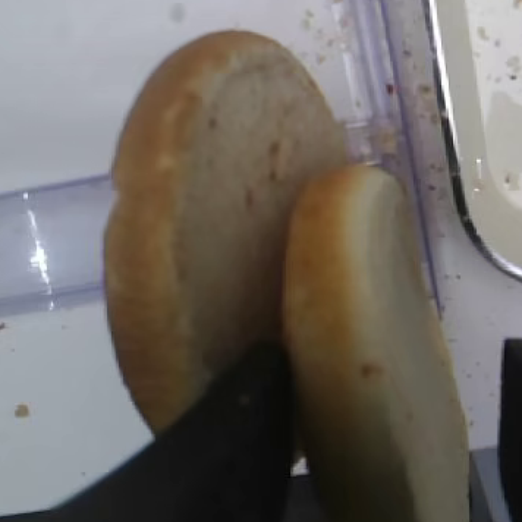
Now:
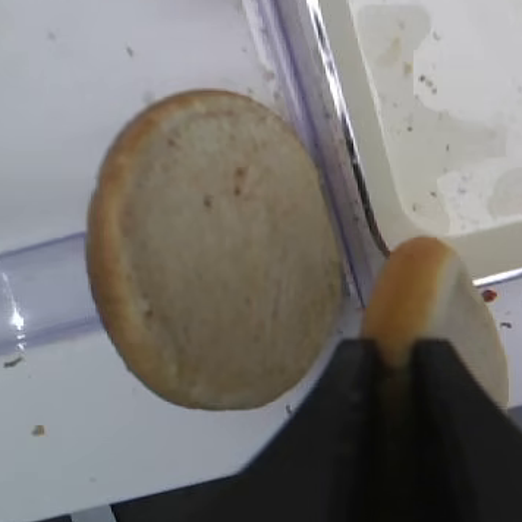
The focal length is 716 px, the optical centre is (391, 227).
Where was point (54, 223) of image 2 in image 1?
[55, 167]
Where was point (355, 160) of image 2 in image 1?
[445, 113]
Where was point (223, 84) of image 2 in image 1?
[277, 2]
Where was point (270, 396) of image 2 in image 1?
hidden
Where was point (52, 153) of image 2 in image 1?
[55, 77]
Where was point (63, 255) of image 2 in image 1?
[65, 208]
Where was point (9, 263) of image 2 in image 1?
out of view
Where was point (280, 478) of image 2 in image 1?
on the gripper
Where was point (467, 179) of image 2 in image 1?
out of view
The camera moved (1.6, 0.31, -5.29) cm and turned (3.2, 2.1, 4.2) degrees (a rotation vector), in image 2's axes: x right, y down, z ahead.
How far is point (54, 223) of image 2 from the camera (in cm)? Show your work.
In image 1: (55, 167)
Lens distortion: small
Without the rotation = (55, 167) rotated by (-3.2, -2.1, -4.2) degrees = (21, 232)
Disparity in x = 21 - 54 = -33 px
Pixels from centre = 21 - 391 = -370 px
Depth = (focal length * move right - pixels from centre * move ahead) / disparity = (716 * 1.6 - (-370) * (-5.29)) / (-33) = (1145.6 - 1957.3) / (-33) = -811.7 / (-33) = 24.6 cm
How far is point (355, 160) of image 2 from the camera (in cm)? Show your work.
In image 1: (445, 113)
Lens distortion: small
Without the rotation = (445, 113) rotated by (-3.2, -2.1, -4.2) degrees = (411, 151)
Disparity in x = 411 - 355 = 56 px
Pixels from centre = 411 - 391 = 20 px
Depth = (focal length * move right - pixels from centre * move ahead) / disparity = (716 * 1.6 - 20 * (-5.29)) / 56 = (1145.6 - (-105.8)) / 56 = 1251.4 / 56 = 22.3 cm
